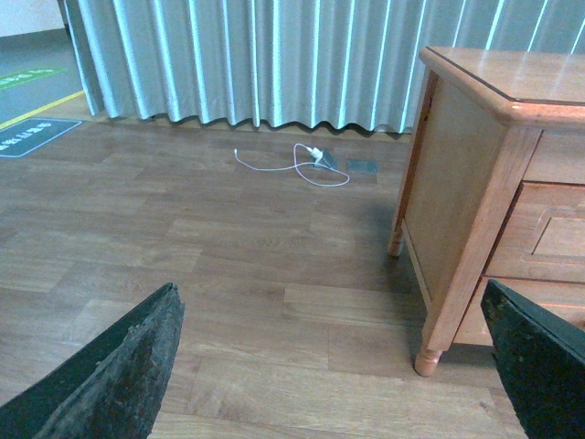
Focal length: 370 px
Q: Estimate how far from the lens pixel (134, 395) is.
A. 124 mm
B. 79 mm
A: B.
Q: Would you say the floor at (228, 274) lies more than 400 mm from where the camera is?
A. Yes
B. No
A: A.
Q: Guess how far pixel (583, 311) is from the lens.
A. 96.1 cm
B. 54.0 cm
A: B.
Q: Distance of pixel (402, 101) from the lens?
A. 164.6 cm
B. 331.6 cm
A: A.
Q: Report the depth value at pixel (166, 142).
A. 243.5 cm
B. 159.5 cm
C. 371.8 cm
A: B.
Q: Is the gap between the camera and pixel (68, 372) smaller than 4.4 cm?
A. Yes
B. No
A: B.
